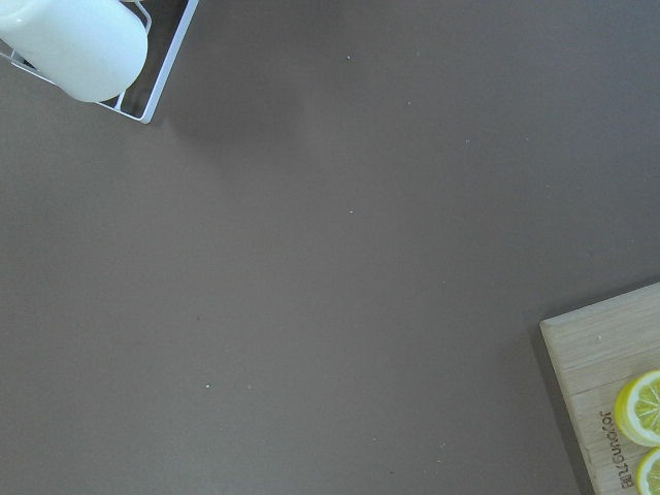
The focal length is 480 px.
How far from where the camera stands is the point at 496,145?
16.37 inches

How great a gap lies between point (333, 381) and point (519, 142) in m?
0.27

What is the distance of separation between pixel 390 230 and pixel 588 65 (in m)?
0.22

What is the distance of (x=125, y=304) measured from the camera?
0.44 meters

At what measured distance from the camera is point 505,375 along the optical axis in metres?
0.42

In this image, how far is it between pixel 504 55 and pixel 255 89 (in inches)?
8.61

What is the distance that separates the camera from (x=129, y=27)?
12.97 inches

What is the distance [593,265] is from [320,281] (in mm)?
238

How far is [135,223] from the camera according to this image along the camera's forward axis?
17.20 inches

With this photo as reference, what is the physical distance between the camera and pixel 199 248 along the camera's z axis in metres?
0.43

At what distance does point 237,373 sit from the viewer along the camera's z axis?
0.44 m

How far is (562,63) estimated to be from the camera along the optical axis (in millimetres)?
410

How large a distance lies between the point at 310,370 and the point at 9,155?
341 mm

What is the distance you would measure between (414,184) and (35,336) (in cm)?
37.6

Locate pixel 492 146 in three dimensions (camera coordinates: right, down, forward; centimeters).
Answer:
(14.0, -9.0, 41.6)

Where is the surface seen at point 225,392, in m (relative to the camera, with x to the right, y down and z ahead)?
(-0.096, 0.130, 0.438)

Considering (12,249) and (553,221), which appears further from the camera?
(12,249)

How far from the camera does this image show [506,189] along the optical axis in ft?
1.37

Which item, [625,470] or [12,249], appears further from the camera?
[12,249]

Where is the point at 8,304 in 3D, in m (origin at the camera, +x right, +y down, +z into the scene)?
(-0.301, 0.051, 0.447)
